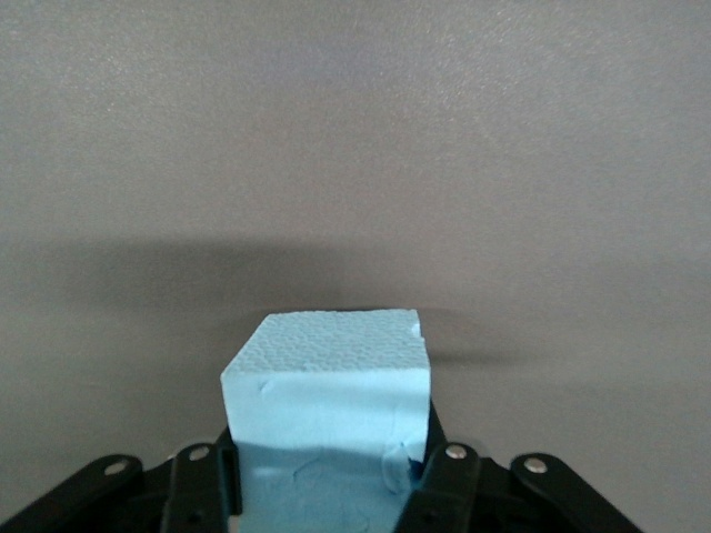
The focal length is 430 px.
How far does the spot at (304, 147) sit from the spot at (216, 63), in millimeters? Leave out the unit.
47

Is the camera closer to the spot at (281, 451) than to the spot at (589, 315)? Return a boolean.
true

I need the actual distance from the spot at (589, 315) to the spot at (281, 451), not the on-screen one. Report lengths in millimeters. Leave out the unit.
148

